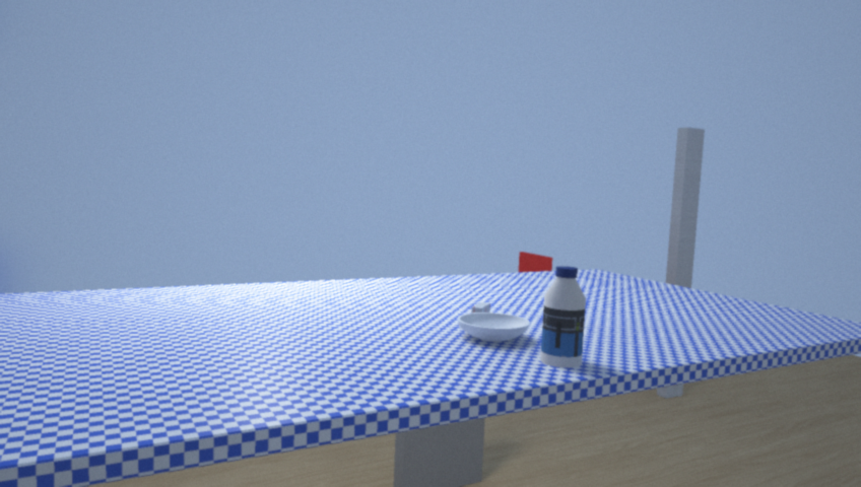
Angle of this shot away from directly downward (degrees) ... 84°
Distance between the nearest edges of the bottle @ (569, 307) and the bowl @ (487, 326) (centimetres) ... 6.2 cm
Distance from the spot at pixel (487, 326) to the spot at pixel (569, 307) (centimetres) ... 22.4 cm
